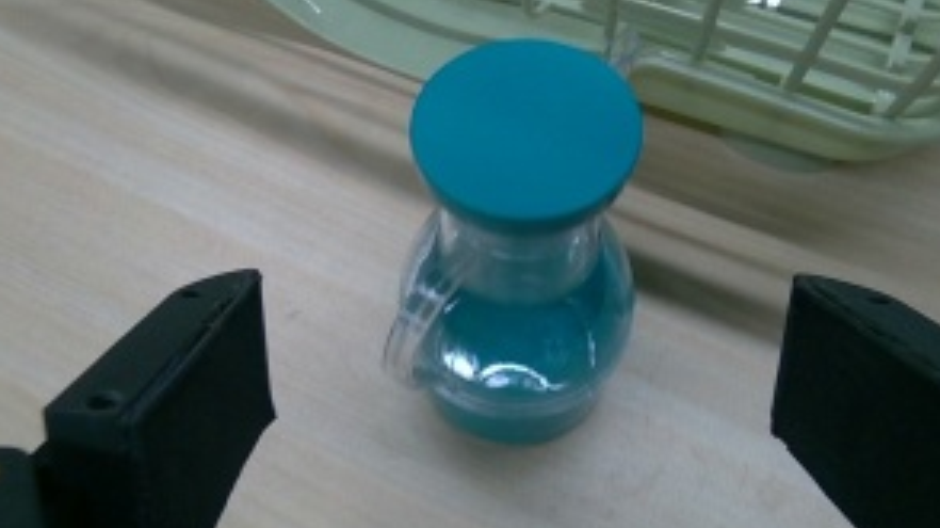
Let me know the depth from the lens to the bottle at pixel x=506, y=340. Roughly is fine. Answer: 160 mm.
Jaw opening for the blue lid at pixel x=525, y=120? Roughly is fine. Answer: 42 mm.
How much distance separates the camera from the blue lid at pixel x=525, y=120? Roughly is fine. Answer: 128 mm.
